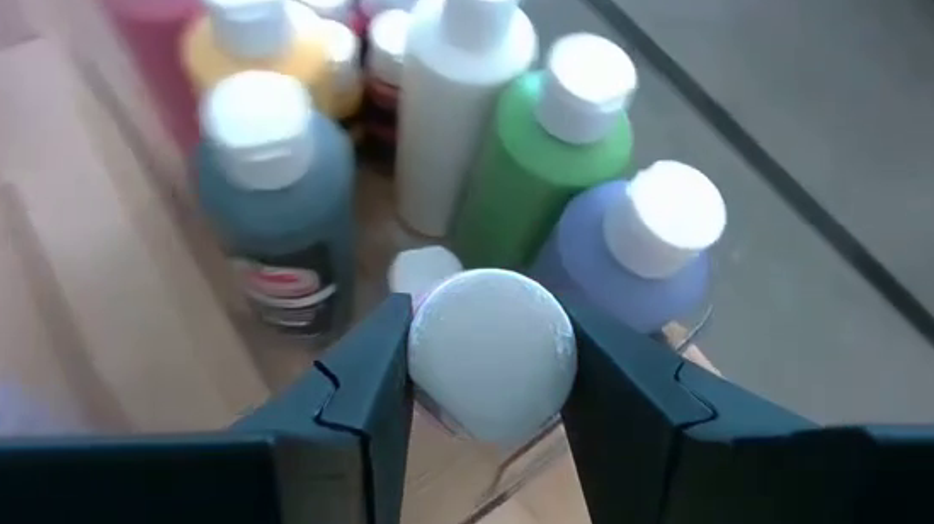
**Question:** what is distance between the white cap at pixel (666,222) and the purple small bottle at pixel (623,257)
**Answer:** 2.0 centimetres

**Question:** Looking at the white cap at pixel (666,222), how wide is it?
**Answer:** 3.4 centimetres

